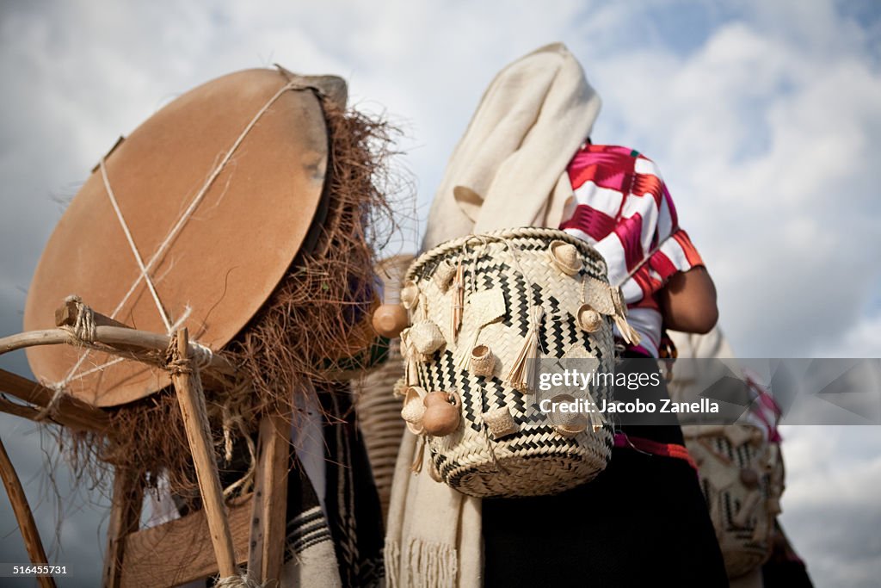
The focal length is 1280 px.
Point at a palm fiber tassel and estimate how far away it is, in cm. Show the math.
Location: (526, 355)
Endpoints: (517, 389), (539, 306)
Size in pixels = sqrt((539 - 517)^2 + (389 - 306)^2) = 86 px
Real size ≈ 11.0 cm
Distance from the camera = focal length * real size / size in pixels = 1280 * 11.0 / 86 = 163.7 cm
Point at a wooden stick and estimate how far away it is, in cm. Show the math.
Location: (204, 460)
Endpoints: (177, 332), (230, 576)
Size in pixels = sqrt((230 - 177)^2 + (576 - 332)^2) = 250 px
Real size ≈ 33.6 cm
Distance from the camera = focal length * real size / size in pixels = 1280 * 33.6 / 250 = 172.0 cm
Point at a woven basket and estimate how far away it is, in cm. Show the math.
Location: (508, 341)
Endpoints: (500, 232), (518, 494)
Size in pixels = sqrt((518 - 500)^2 + (494 - 232)^2) = 263 px
Real size ≈ 34.9 cm
Distance from the camera = focal length * real size / size in pixels = 1280 * 34.9 / 263 = 169.9 cm
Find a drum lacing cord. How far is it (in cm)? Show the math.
Location: (166, 243)
Endpoints: (60, 393), (292, 81)
Size in pixels = sqrt((292 - 60)^2 + (393 - 81)^2) = 389 px
Real size ≈ 61.3 cm
Distance from the camera = focal length * real size / size in pixels = 1280 * 61.3 / 389 = 201.7 cm
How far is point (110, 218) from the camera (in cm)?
212.9
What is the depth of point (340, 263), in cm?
195.5
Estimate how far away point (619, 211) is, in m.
1.985
